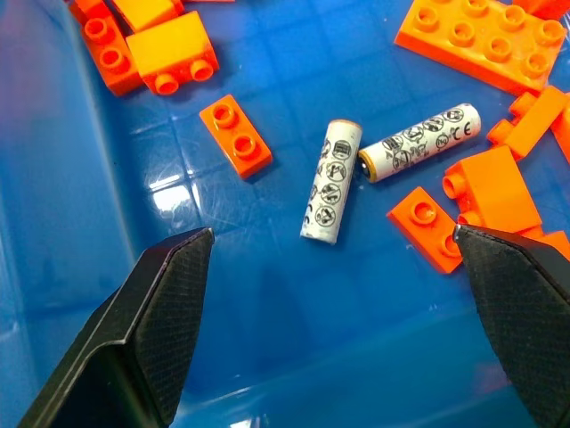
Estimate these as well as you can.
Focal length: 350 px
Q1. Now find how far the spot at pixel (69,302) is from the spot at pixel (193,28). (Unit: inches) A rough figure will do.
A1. 4 inches or so.

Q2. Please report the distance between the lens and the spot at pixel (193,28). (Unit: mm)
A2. It's 138 millimetres away.

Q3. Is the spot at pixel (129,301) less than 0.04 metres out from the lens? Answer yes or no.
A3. No

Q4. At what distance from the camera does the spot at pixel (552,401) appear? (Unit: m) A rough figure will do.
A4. Somewhere near 0.07 metres.

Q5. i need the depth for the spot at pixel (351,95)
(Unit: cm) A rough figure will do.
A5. It's 15 centimetres away.

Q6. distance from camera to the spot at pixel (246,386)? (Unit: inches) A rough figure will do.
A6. Depth: 5 inches.

